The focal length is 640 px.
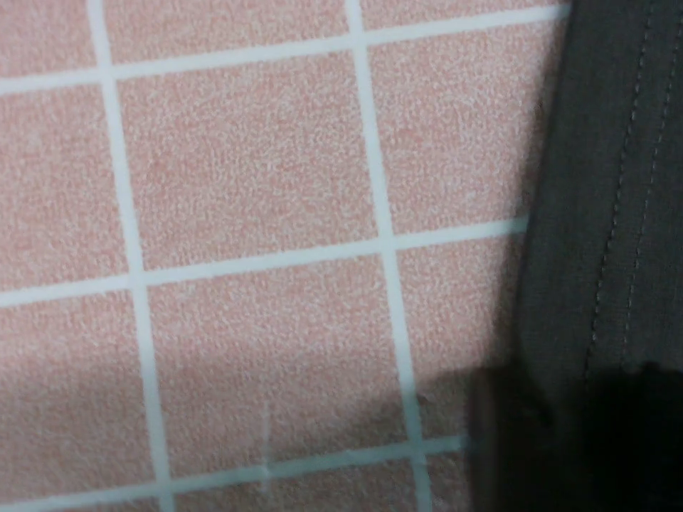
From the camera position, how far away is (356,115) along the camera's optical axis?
0.12m

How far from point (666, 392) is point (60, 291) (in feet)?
0.34

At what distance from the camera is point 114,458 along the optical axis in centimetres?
11.3

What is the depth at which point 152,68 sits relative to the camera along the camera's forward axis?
114 millimetres

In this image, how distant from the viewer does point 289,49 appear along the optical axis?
0.12 m

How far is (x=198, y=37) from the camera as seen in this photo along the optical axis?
4.52 inches

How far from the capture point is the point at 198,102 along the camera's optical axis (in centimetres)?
11.5

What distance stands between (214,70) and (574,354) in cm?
8.0

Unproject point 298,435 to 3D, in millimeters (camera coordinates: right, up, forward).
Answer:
(-8, -32, 114)

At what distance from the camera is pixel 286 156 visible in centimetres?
11.5

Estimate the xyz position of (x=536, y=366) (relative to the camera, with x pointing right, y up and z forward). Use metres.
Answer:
(0.033, -0.019, 0.110)

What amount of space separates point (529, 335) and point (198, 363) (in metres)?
0.06

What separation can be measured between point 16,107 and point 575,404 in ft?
0.36

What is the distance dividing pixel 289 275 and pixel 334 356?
1.7 centimetres

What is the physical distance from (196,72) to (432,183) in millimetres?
47

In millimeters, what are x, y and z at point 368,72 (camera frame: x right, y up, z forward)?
(5, 33, 116)

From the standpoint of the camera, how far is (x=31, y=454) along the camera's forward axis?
0.11m

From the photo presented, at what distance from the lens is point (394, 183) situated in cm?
11.6
